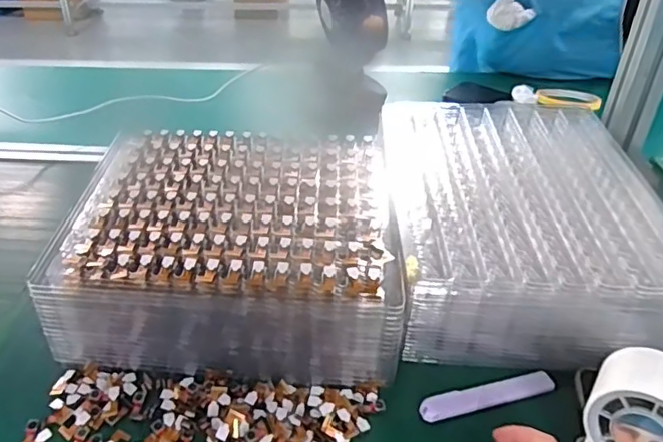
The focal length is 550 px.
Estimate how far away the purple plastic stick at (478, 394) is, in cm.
43.2
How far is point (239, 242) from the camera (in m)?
0.46
